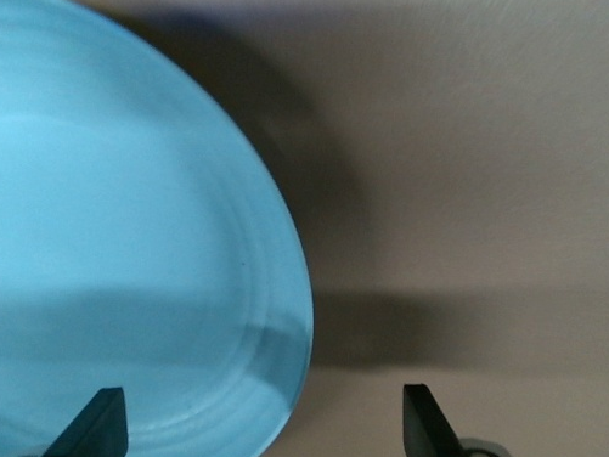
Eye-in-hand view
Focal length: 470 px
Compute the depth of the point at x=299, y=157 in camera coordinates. 15.1 cm.
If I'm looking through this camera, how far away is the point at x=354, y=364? 18.4 cm.
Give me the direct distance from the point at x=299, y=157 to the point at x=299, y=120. 1.2 cm.
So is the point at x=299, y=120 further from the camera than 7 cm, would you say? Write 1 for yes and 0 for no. 1
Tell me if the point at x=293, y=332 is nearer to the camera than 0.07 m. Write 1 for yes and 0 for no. 0
